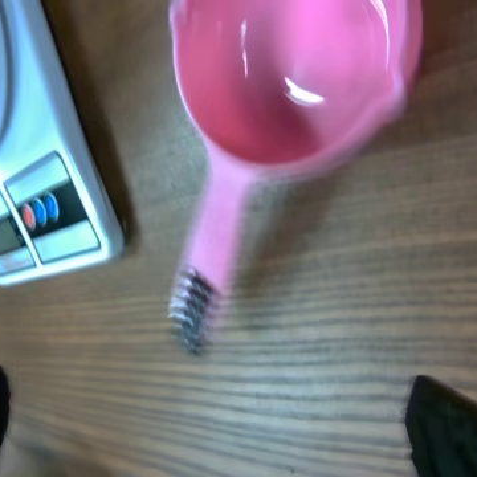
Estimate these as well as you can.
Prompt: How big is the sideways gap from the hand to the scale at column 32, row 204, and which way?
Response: left by 10.3 centimeters

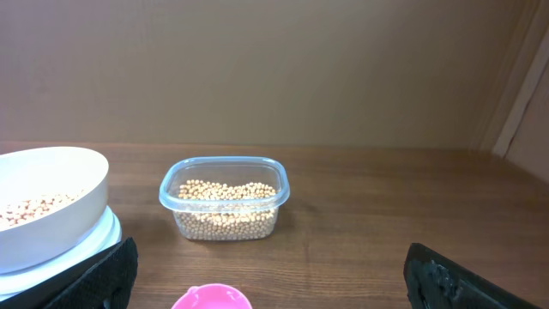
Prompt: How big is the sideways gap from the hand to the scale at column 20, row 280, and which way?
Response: left by 23.1 centimeters

